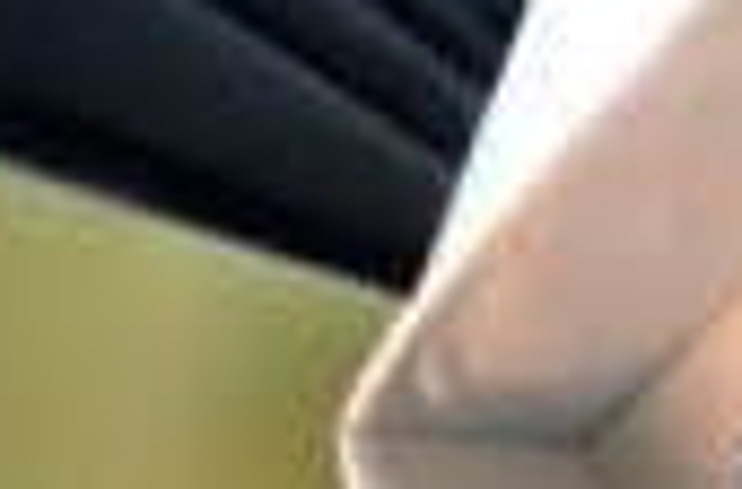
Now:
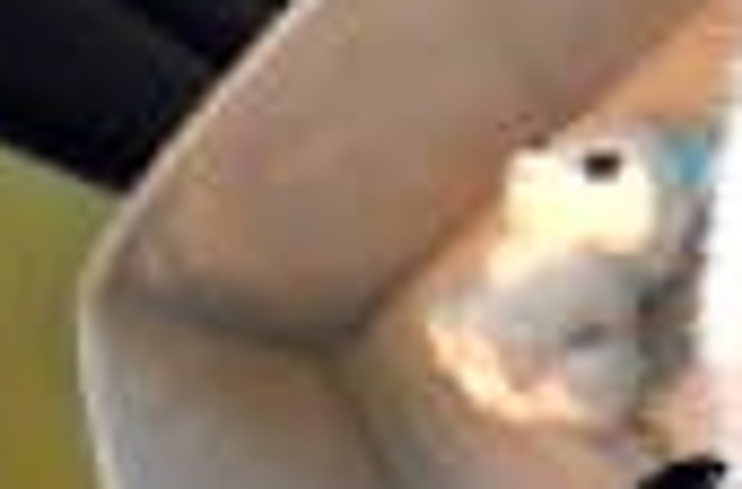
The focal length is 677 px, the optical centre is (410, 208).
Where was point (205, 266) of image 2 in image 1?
[486, 371]
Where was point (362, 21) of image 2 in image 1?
[681, 48]
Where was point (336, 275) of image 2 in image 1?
[601, 345]
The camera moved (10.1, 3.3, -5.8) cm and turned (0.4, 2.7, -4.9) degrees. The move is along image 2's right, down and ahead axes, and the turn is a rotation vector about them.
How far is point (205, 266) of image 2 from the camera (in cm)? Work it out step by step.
Match in image 1: (486, 371)
Lens distortion: small
Without the rotation = (486, 371) rotated by (-0.4, -2.7, 4.9) degrees = (440, 380)
Shift in x = 440 - 205 = 235 px
Pixels from centre = 440 - 410 = 30 px
Depth = (focal length * move right - pixels from centre * move ahead) / shift = (677 * 10.1 - 30 * (-5.8)) / 235 = (6837.7 - (-174)) / 235 = 7011.7 / 235 = 29.8 cm
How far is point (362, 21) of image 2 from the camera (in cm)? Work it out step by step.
Match in image 1: (681, 48)
Lens distortion: too large to triangulate
Depth ~ 26.9 cm
